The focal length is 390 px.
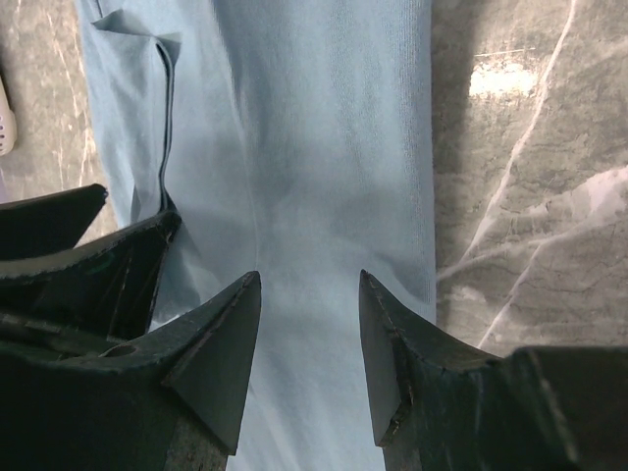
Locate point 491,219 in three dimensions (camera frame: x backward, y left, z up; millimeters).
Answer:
(-137, -60, 5)

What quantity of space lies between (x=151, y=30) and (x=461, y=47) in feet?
0.59

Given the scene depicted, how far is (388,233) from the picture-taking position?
157mm

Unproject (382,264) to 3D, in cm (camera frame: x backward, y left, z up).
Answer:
(-16.4, -2.6, -1.3)

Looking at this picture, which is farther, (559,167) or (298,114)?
(298,114)

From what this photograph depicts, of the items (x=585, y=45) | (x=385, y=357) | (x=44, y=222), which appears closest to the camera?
(x=385, y=357)

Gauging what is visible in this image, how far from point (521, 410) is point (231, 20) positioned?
18.8 centimetres

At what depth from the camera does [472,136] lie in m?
0.13

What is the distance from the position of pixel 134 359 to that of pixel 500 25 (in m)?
0.13

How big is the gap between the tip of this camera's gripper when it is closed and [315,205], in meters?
0.04

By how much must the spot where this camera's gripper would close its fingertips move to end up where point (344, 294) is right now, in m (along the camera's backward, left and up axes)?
(-0.033, -0.016, -0.010)

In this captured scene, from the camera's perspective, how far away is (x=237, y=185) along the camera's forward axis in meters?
0.20

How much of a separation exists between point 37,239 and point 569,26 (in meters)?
0.29

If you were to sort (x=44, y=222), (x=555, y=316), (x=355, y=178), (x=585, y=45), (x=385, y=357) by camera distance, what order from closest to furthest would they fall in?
(x=385, y=357) → (x=585, y=45) → (x=555, y=316) → (x=355, y=178) → (x=44, y=222)

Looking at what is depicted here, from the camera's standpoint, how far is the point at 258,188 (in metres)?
0.19

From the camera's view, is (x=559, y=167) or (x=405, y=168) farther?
(x=405, y=168)

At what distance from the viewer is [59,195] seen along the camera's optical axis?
0.802 ft

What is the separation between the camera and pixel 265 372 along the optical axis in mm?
233

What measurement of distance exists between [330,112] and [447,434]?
0.13 m

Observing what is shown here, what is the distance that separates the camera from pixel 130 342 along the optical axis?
84 mm

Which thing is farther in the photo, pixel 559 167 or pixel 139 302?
pixel 139 302

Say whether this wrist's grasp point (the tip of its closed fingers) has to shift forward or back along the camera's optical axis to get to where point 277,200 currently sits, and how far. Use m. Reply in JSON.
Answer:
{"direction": "forward", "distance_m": 0.039}

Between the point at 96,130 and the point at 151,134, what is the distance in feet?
0.26

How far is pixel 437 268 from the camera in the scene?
0.510ft

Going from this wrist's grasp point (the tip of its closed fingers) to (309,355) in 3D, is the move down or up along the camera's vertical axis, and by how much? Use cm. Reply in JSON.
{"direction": "down", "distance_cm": 4.7}

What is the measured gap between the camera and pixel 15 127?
45.4 centimetres

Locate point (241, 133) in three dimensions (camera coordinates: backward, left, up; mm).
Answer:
(-187, 39, 48)
